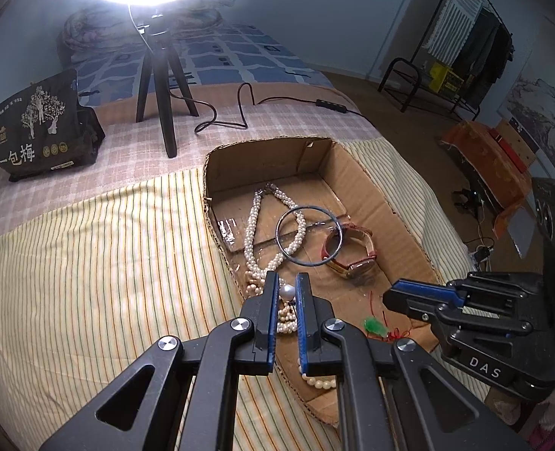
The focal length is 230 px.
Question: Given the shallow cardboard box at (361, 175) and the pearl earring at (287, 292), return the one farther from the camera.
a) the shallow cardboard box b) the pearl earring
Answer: a)

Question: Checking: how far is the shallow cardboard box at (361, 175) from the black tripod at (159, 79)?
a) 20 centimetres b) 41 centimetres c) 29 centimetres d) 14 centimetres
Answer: c)

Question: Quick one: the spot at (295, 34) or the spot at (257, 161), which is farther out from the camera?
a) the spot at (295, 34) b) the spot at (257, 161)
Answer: a)

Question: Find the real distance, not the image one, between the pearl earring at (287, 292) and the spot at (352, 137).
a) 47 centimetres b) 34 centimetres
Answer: b)

